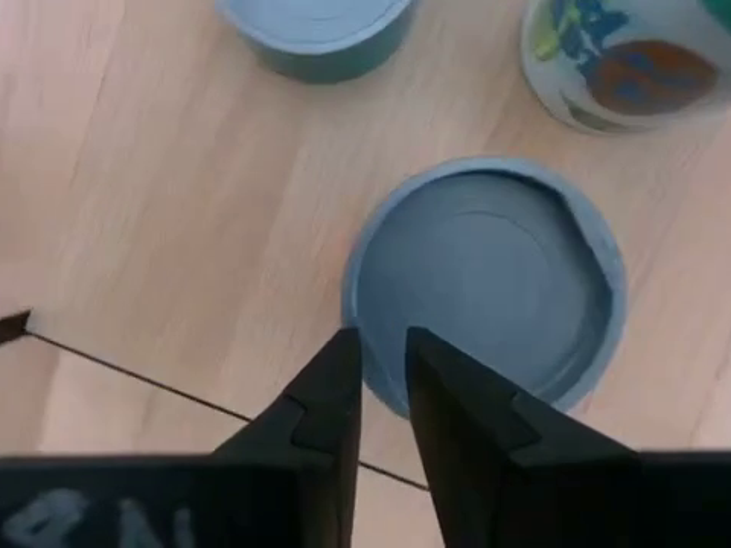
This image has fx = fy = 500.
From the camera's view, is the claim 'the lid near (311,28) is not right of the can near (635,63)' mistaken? no
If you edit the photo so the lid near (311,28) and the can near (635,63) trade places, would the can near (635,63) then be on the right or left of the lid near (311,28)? left
